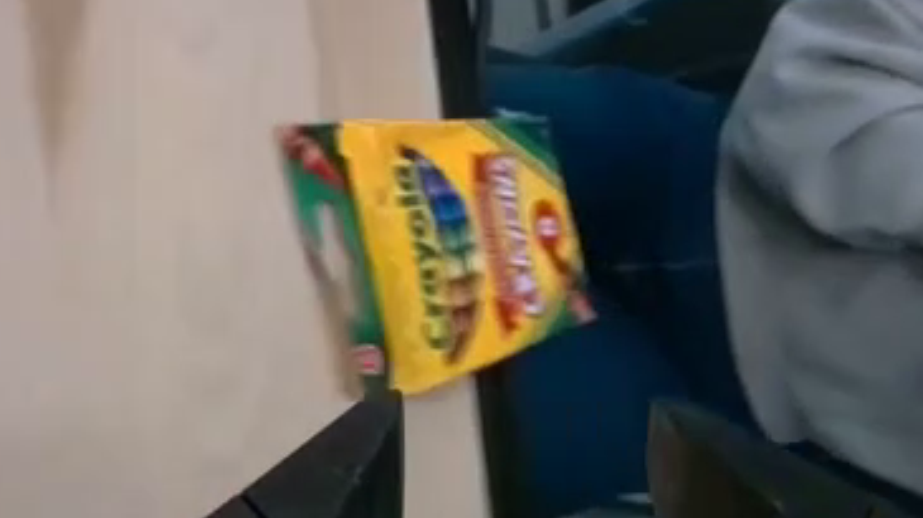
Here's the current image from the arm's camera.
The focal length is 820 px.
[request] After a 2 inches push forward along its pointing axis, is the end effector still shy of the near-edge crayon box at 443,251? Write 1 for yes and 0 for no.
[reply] 1
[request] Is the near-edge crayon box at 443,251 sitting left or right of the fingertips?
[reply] left
